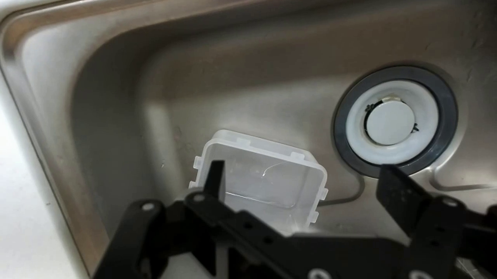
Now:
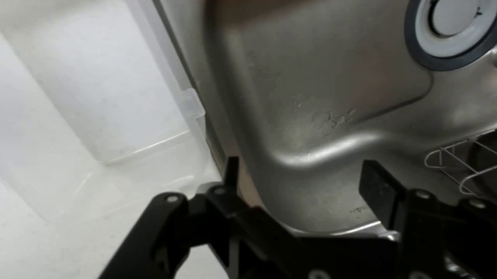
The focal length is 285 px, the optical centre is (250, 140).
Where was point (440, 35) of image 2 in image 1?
[375, 142]
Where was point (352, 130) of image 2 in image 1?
[275, 216]
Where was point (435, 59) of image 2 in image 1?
[367, 164]
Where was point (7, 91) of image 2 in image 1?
out of view
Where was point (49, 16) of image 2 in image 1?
out of view
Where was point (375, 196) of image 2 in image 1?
on the gripper
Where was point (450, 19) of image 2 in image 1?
[385, 130]
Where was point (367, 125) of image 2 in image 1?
[291, 215]
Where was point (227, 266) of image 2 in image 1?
on the gripper
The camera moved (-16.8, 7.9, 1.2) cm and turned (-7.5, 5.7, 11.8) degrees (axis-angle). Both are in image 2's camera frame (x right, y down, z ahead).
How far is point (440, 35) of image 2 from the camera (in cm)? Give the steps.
Same point in image 1: (375, 142)
Lens distortion: small
With the camera's turn undone = (375, 142) rotated by (7.5, -5.7, -11.8) degrees = (338, 83)
Shift in x = 338 - 440 = -102 px
Pixels from centre = 338 - 250 = 88 px
Depth = (focal length * move right - pixels from centre * move ahead) / shift = (285 * (-16.8) - 88 * 1.2) / (-102) = (-4788 - 105.6) / (-102) = -4893.6 / (-102) = 48.0 cm
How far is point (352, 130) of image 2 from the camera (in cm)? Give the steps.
Same point in image 1: (275, 216)
Lens distortion: small
With the camera's turn undone = (275, 216) rotated by (7.5, -5.7, -11.8) degrees = (257, 173)
Shift in x = 257 - 352 = -95 px
Pixels from centre = 257 - 250 = 7 px
Depth = (focal length * move right - pixels from centre * move ahead) / shift = (285 * (-16.8) - 7 * 1.2) / (-95) = (-4788 - 8.4) / (-95) = -4796.4 / (-95) = 50.5 cm
